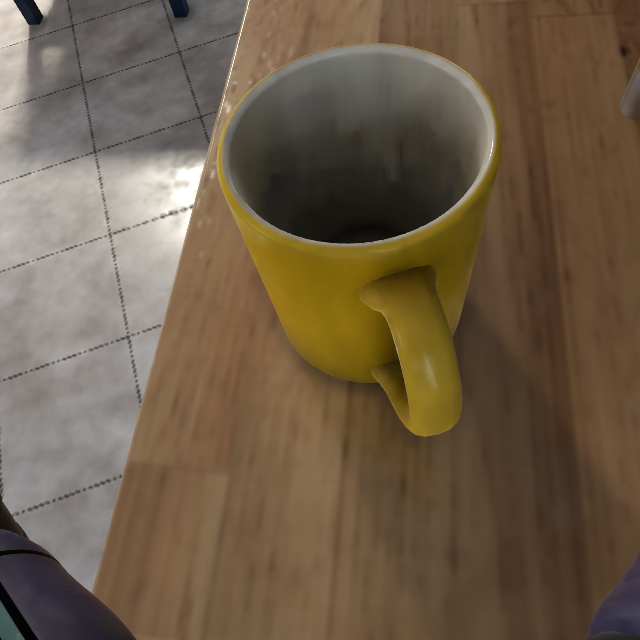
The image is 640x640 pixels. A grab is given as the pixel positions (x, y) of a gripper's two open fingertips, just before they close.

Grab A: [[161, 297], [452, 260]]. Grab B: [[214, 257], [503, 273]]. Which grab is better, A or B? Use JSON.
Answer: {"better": "B", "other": "finger_hits_object"}

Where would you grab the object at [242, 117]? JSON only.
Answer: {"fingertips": [[220, 222], [500, 259]]}

